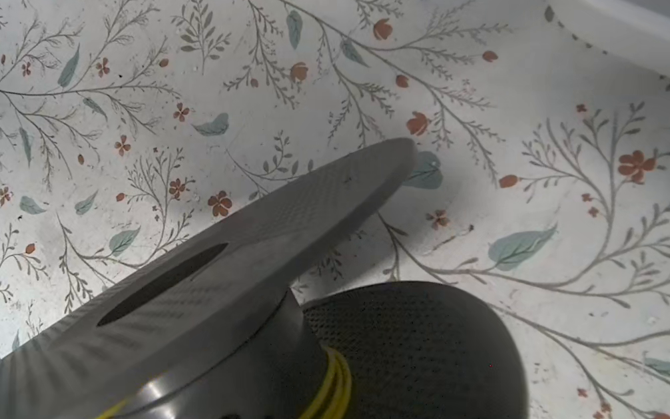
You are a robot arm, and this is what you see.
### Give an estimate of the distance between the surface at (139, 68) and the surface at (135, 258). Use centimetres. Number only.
13.1

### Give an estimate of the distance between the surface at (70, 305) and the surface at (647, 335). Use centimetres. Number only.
34.8

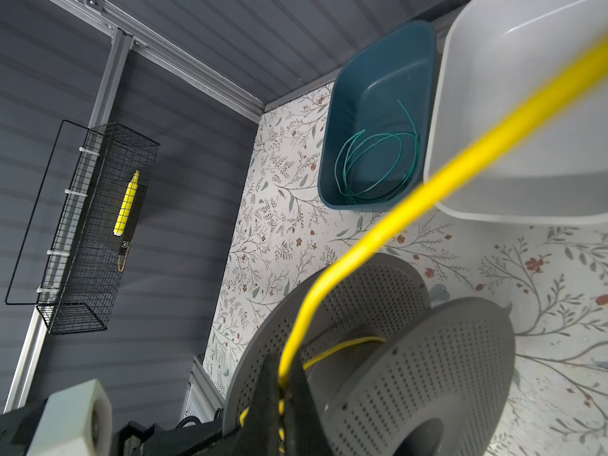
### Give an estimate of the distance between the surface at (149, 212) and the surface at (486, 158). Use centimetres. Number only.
72.4

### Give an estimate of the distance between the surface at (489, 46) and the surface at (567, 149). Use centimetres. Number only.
15.1

